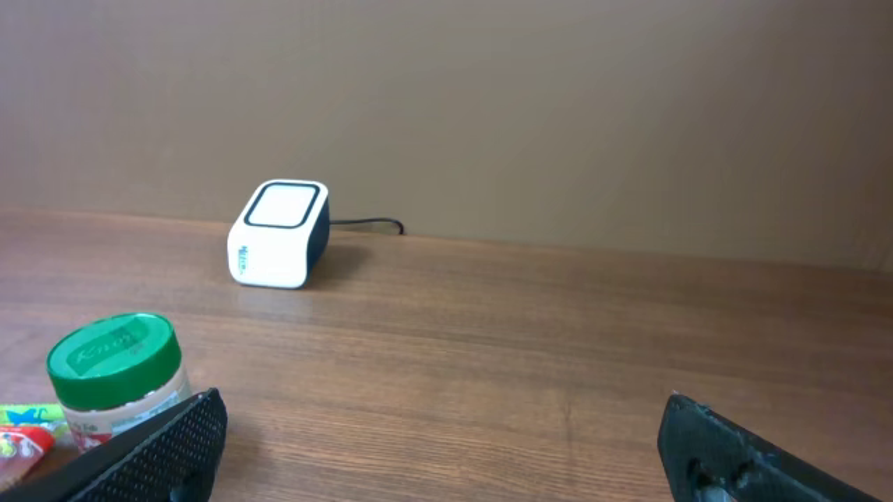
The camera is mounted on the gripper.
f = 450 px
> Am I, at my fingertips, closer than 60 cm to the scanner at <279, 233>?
yes
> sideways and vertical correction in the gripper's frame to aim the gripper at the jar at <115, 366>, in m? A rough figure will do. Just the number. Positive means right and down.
-0.19, 0.09
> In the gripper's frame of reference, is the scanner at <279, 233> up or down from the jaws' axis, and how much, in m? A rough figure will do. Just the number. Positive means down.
0.11
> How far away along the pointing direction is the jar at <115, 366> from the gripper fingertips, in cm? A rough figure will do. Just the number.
13
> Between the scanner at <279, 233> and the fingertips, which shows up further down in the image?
the fingertips
